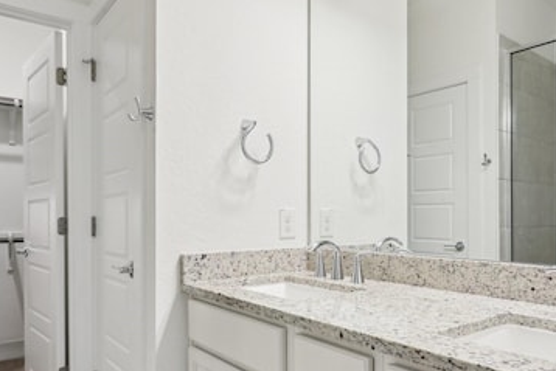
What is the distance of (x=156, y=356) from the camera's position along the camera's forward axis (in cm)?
158

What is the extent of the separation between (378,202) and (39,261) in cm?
174

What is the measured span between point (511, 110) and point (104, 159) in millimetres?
1615

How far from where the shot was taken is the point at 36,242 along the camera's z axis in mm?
2554

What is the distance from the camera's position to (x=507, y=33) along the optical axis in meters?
1.35

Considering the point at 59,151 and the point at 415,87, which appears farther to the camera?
the point at 59,151

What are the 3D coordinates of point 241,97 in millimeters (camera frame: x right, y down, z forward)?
(-129, -324, 1813)

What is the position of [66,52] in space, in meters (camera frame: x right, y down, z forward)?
(-0.94, -0.59, 2.28)

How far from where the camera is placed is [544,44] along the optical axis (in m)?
1.25

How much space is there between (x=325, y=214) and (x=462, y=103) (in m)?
0.72

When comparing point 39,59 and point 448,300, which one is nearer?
point 448,300

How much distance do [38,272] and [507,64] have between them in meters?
2.33

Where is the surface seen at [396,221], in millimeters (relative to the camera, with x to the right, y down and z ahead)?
(440, 133, 1712)

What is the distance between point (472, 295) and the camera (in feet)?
4.37

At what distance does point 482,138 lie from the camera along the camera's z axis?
55.9 inches

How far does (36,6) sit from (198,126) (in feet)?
3.34

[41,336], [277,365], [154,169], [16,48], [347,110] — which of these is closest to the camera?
[277,365]

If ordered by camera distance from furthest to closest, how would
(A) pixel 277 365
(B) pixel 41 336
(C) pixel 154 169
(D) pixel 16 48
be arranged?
(D) pixel 16 48, (B) pixel 41 336, (C) pixel 154 169, (A) pixel 277 365

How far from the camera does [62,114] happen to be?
226 centimetres

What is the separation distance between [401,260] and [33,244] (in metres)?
1.97

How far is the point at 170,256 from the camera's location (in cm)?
161

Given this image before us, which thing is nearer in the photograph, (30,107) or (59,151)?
(59,151)

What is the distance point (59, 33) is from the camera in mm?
2321
